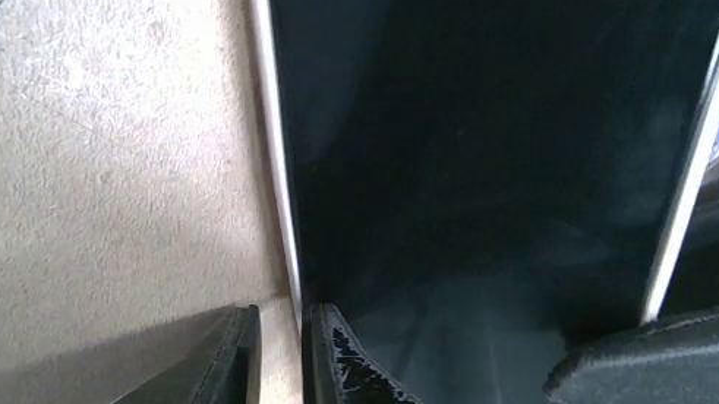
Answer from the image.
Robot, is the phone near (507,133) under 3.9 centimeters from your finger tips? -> No
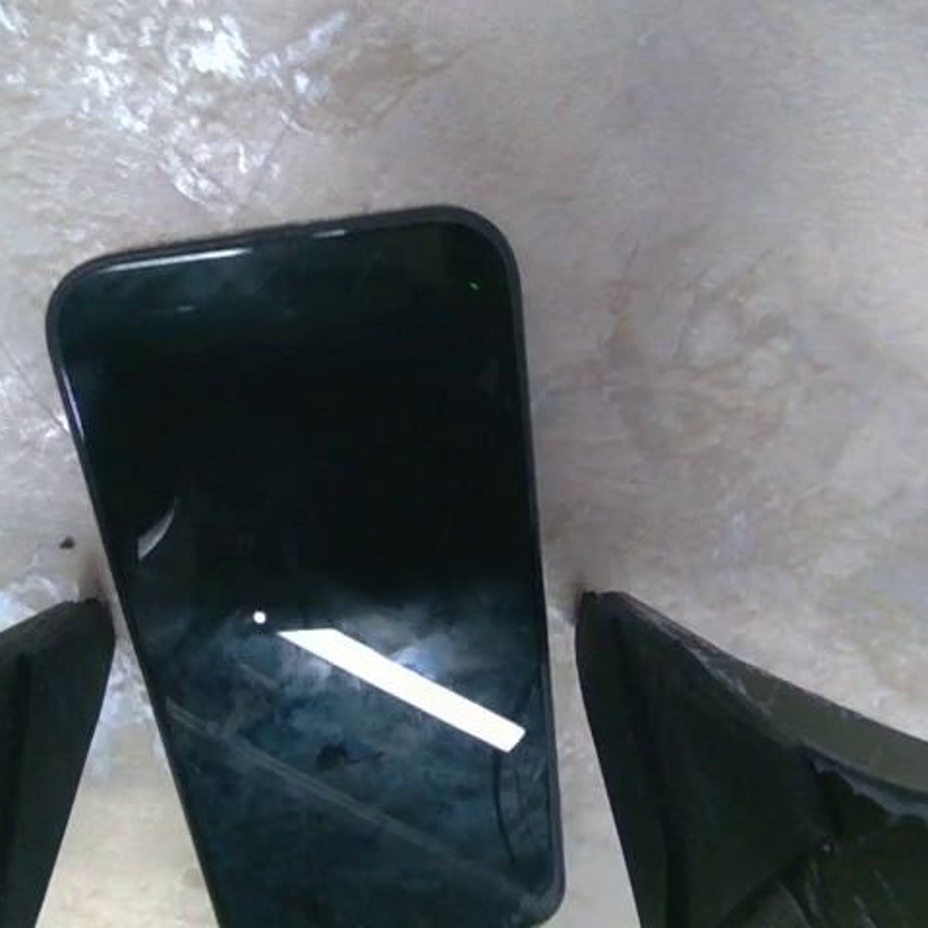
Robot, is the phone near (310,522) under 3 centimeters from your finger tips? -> Yes
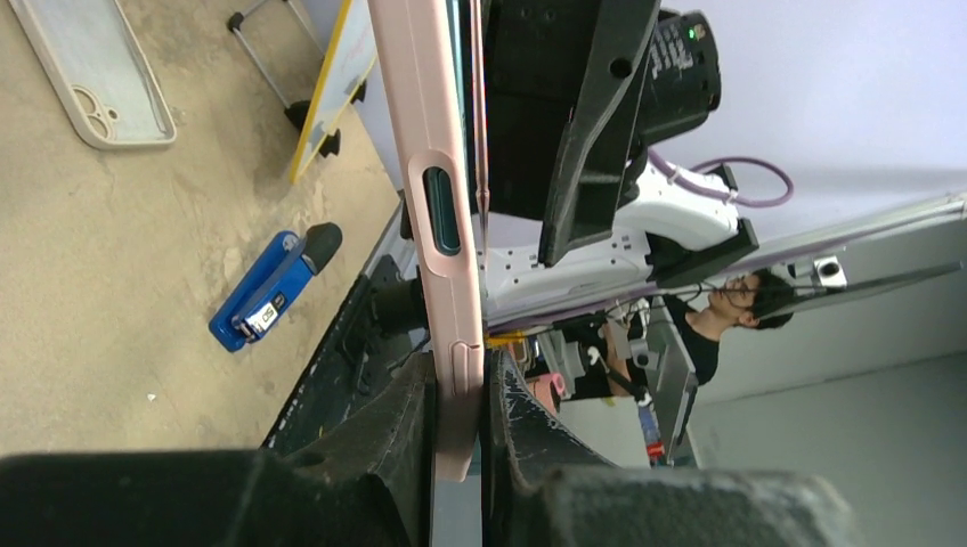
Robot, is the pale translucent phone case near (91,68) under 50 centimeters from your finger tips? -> Yes
